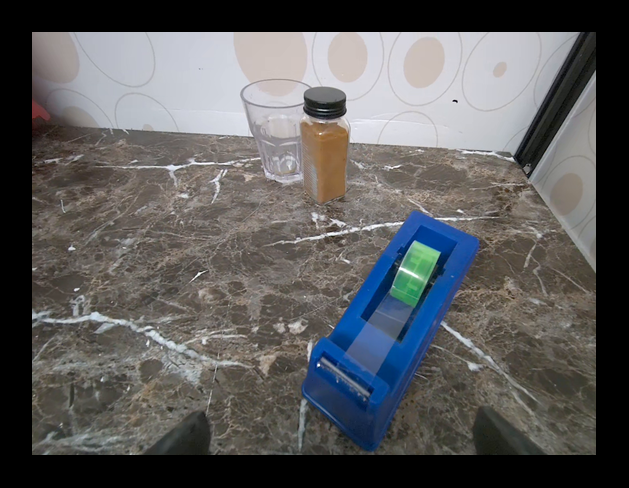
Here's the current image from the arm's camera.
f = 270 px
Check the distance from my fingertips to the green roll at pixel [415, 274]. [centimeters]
10.4 cm

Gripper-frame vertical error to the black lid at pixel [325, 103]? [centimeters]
10.6 cm up

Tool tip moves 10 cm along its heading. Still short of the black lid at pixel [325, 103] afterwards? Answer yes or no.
yes

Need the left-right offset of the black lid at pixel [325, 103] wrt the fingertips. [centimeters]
1.6 cm to the left

